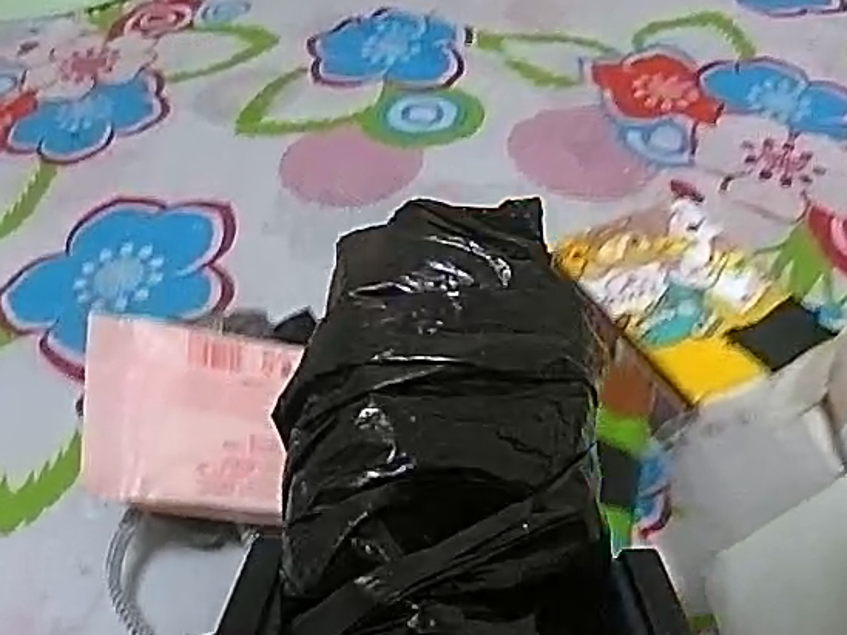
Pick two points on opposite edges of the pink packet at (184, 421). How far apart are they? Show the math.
Real span ≈ 3.9 cm
Opposite edges: (173, 512), (196, 328)
Apparent span = √((196 − 173)² + (512 − 328)²) = 185 px
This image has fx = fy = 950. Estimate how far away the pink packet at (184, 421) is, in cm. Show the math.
Depth = focal length × real span ÷ apparent span = 950 × 3.9 ÷ 185 = 20.0 cm
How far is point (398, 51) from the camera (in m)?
0.418
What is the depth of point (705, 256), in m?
0.265
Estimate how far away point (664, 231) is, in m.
0.273
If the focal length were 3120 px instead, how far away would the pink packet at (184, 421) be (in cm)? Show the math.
Depth = focal length × real span ÷ apparent span = 3120 × 3.9 ÷ 185 = 65.8 cm
